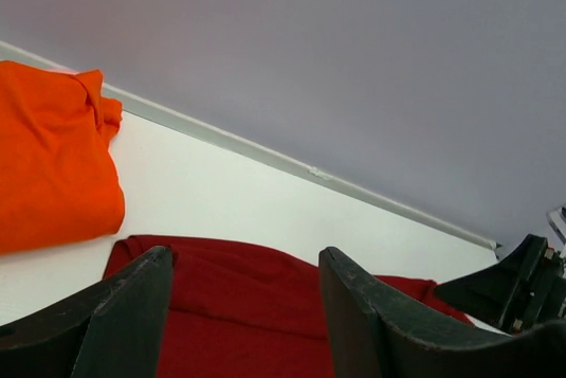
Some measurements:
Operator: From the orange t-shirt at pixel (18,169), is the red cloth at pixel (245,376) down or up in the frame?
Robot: down
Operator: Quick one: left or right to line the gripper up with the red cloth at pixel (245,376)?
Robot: left
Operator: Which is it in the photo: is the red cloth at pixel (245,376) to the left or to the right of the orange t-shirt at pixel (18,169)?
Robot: right
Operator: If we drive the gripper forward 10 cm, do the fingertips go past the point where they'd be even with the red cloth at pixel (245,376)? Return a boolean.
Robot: true
